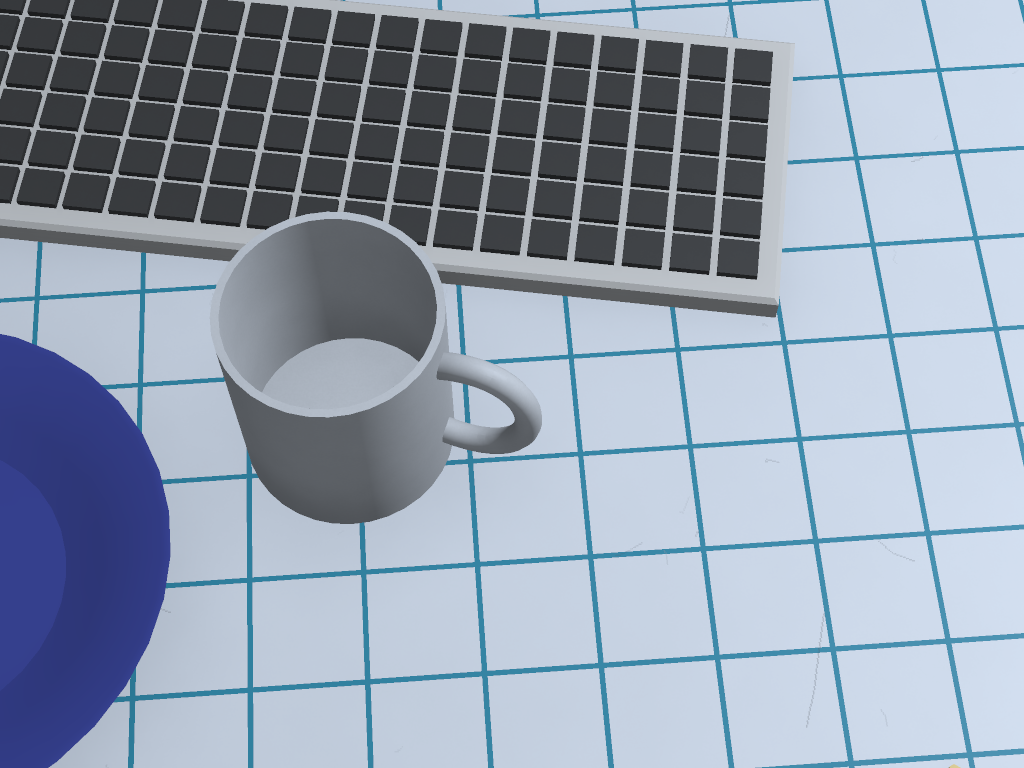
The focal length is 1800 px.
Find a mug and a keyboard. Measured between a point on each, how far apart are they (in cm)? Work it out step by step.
Mug: pixel (346, 347), depth ≈ 71.5 cm
Keyboard: pixel (404, 140), depth ≈ 74.5 cm
Gap across the image ≈ 8.9 cm
Depth gap = 74.5 − 71.5 = 3.0 cm
Straight-line distance = √(gap across the image² + depth gap²) = √(8.9² + 3.0²) = 9.4 cm
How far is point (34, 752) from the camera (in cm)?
62.5
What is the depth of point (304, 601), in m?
0.671
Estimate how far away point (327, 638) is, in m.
0.664
